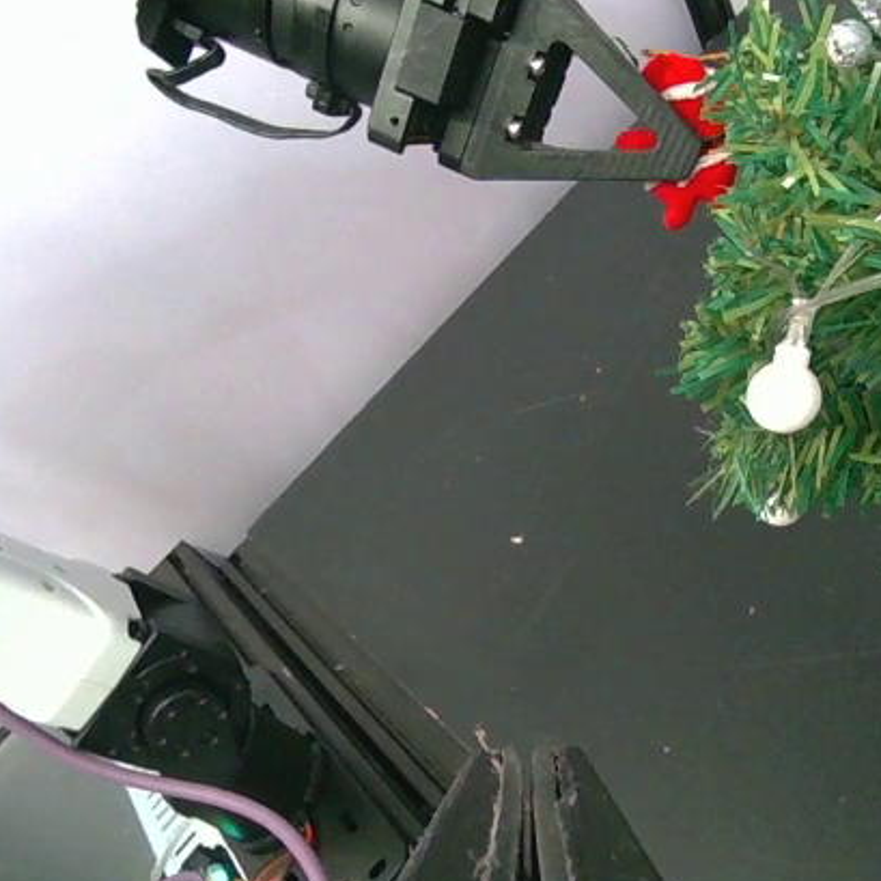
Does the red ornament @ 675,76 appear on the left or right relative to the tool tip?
right
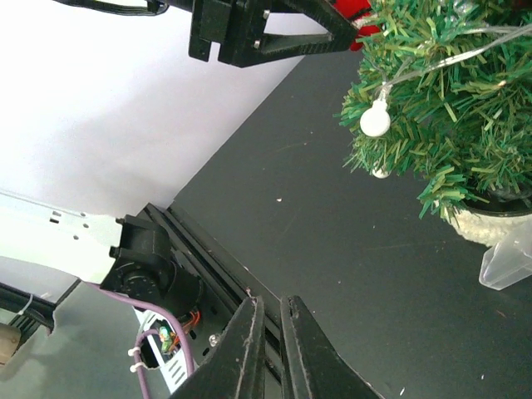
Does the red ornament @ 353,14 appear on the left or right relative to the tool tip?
right
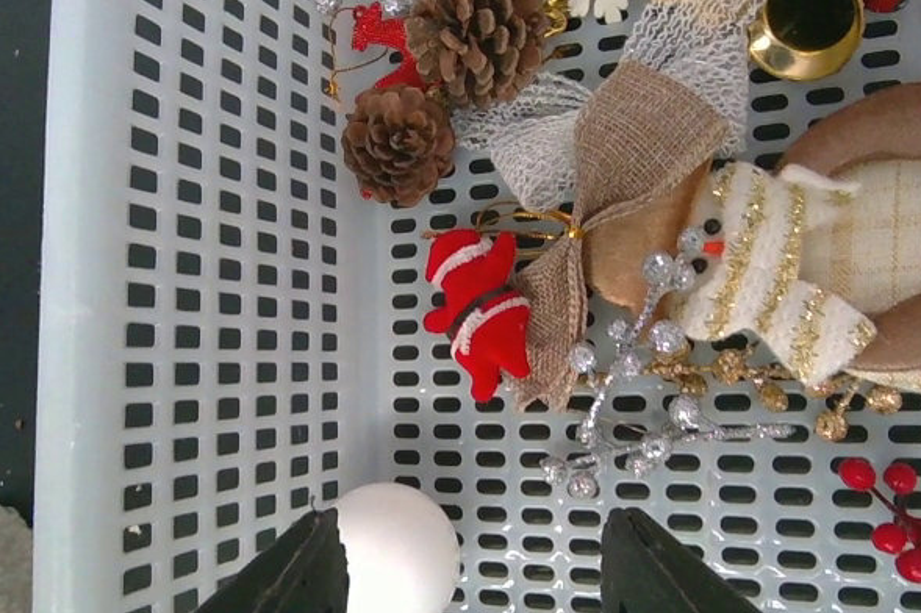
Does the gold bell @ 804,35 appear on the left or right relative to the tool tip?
right
